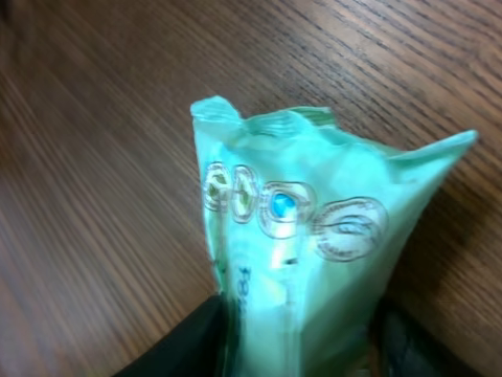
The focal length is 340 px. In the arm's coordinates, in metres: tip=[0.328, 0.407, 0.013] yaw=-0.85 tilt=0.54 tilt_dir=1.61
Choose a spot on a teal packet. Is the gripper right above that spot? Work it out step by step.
Teal packet: at (316, 194)
Where the gripper would land: (301, 311)
Offset right in the image ≈ 0.013 m
Offset up in the image ≈ 0.036 m
Image right, in the arm's axes = (cos(yaw), sin(yaw)) = (cos(-0.85), sin(-0.85)) = (0.660, -0.751)
Image up, in the arm's axes = (-sin(yaw), cos(yaw)) = (0.751, 0.660)
Move = offset right * image right + offset up * image up = 0.013 * (0.660, -0.751) + 0.036 * (0.751, 0.660) = (0.036, 0.014) m
Target = tip + move = (0.328, 0.407) + (0.036, 0.014) = (0.364, 0.421) m
Distance to move = sqrt(0.036^2 + 0.014^2) = 0.039 m
Lined up (within 0.02 m)? 0.039 >= 0.02, so no
